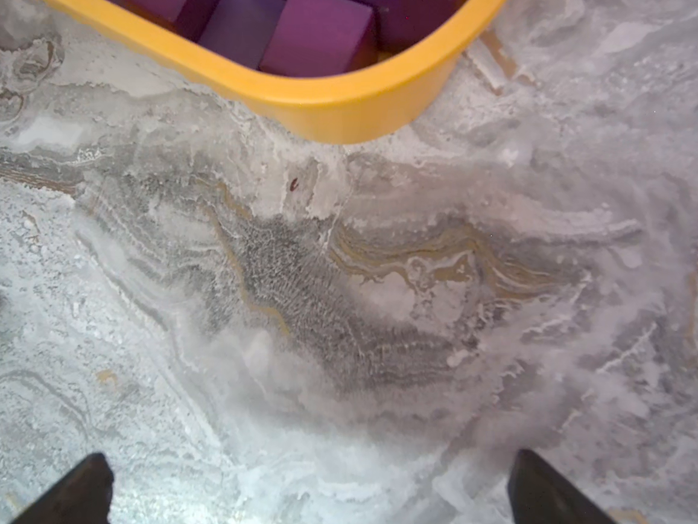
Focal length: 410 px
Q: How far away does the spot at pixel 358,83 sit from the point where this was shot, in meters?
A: 0.091 meters or so.
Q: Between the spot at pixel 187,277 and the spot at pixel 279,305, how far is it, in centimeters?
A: I get 4.0 centimeters.
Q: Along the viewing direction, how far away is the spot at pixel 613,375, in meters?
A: I'd estimate 0.145 meters.
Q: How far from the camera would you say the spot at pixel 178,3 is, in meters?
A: It's about 0.135 meters away.
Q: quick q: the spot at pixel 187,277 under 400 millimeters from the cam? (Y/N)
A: Y
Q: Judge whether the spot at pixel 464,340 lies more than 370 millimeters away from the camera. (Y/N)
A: N
